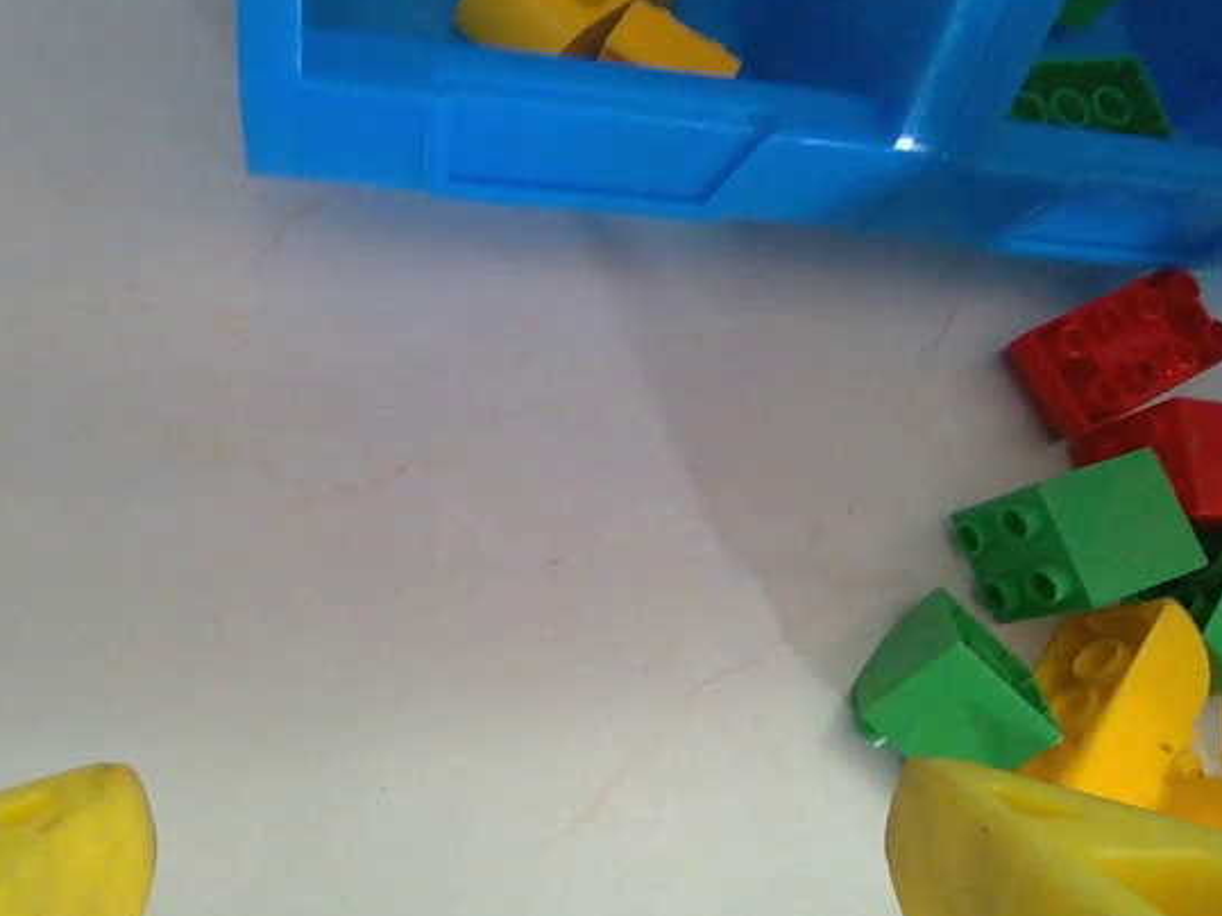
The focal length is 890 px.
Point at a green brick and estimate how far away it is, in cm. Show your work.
Position in the image: (1089, 536)
Edge pixels: (1054, 477), (1099, 605)
Size in pixels = sqrt((1099 - 1054)^2 + (605 - 477)^2) = 136 px
Physical size ≈ 3.1 cm
Depth = focal length * physical size / size in pixels = 890 * 3.1 / 136 = 20.3 cm
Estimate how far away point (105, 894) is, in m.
0.085
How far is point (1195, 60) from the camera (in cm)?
28.6
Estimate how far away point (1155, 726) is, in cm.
19.9
